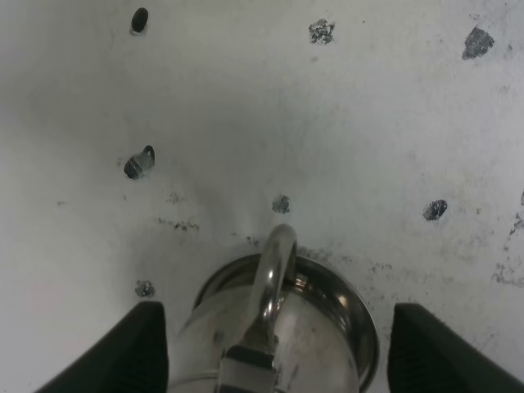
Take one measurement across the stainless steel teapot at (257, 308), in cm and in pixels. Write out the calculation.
True size ≈ 8.0 cm
Opposite edges: (194, 308), (366, 308)
Apparent size = 366 − 194 = 172 px
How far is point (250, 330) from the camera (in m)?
0.173
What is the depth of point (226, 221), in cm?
24.5
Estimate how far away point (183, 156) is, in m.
0.240
